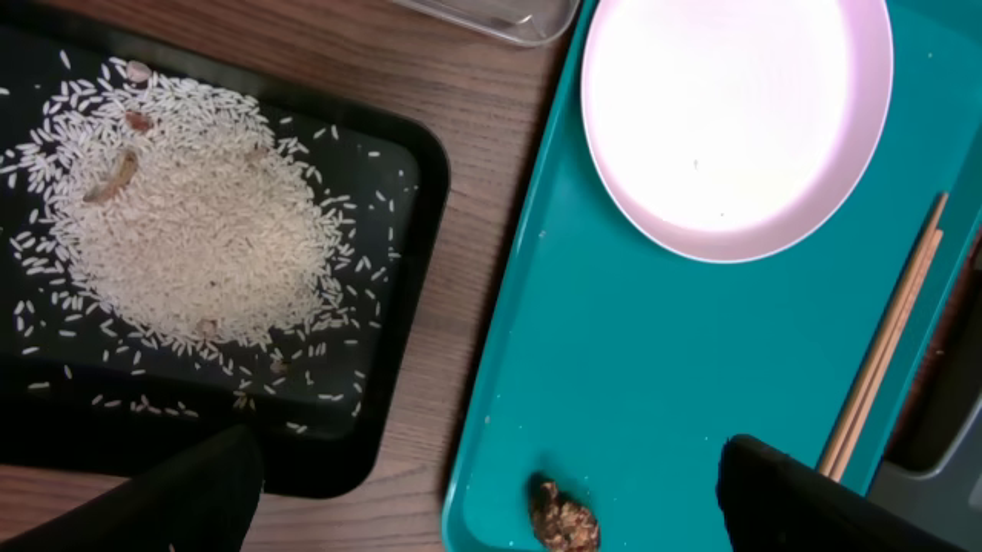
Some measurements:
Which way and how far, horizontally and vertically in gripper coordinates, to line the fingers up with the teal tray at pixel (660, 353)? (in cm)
To center the teal tray at pixel (660, 353) on the tool axis, the gripper moves 10.4cm right and 10.6cm down.
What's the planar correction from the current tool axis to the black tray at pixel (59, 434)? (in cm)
The sideways and vertical offset from the gripper's axis to the black tray at pixel (59, 434) is 20.8cm left and 10.0cm down.
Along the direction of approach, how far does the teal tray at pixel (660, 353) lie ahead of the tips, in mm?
186mm or so.
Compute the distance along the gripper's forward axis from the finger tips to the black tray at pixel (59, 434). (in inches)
Roughly 4.3in.
